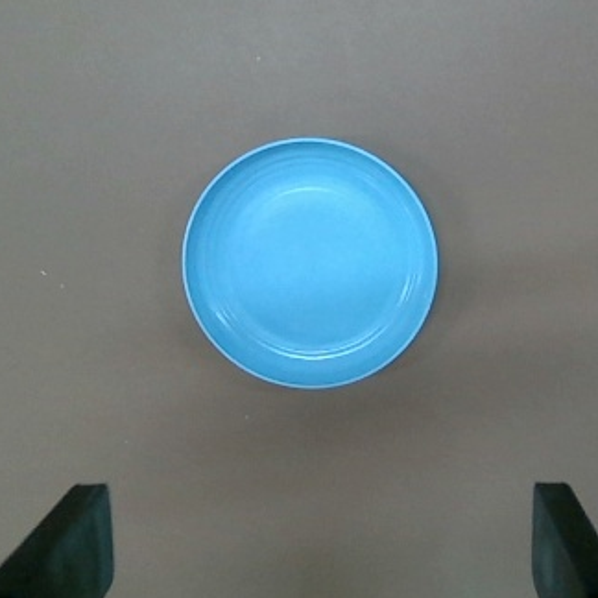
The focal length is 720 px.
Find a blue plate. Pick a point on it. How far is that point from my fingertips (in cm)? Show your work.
Where the fingertips would meet: pixel (324, 499), depth ≈ 16.4 cm
Blue plate: pixel (309, 240), depth ≈ 57.1 cm
Forward = object depth − fingertip depth = 57.1 − 16.4 = 40.7 cm
Right of the fingertips ≈ -3.8 cm
Down from the fingertips ≈ -5.3 cm
Total distance = √(forward² + right² + down²) = √(40.7² + (-3.8)² + (-5.3)²) = 41.2 cm
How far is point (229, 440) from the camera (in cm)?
60.0
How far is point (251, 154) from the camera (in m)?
0.541
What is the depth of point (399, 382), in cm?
59.4
